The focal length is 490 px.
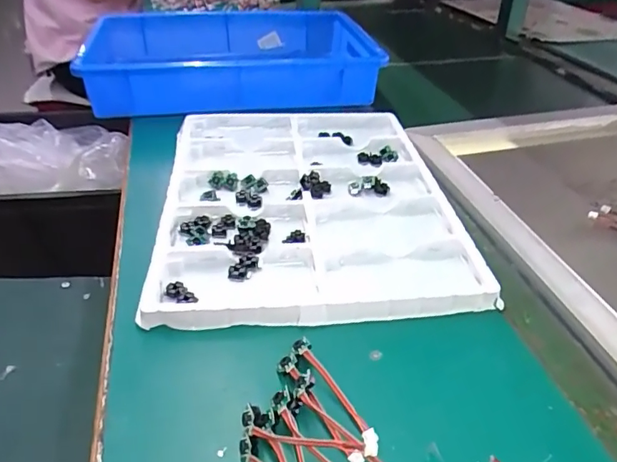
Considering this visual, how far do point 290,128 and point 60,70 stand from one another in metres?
0.962

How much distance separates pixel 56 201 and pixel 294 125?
0.569 m

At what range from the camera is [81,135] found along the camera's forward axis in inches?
42.68

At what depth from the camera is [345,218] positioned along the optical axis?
0.501m

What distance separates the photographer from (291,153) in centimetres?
61.7

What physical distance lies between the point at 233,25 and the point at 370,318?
25.60 inches

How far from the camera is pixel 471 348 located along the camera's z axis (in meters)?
0.366

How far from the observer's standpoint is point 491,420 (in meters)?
0.321

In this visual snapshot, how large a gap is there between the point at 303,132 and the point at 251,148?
0.333 ft

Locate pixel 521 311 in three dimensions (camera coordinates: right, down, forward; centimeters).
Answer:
(17.6, 6.7, 40.3)

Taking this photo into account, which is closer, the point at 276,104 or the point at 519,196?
the point at 519,196

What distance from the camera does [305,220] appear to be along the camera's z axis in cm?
48.9

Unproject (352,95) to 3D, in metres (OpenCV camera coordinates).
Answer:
(0.069, -0.212, 0.766)

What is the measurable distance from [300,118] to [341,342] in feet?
1.271

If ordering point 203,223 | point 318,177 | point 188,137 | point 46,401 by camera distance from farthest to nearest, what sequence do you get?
point 46,401
point 188,137
point 318,177
point 203,223

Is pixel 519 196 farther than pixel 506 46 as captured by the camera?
No

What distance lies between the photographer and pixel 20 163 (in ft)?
3.294

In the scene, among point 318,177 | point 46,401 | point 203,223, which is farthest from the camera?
point 46,401

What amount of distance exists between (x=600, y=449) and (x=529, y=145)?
1.472 feet

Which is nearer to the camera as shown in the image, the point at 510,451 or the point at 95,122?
the point at 510,451

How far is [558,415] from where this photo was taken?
0.326 meters

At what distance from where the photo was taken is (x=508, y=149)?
651mm

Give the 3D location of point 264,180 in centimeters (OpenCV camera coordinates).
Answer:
(-4.8, -5.5, 53.1)
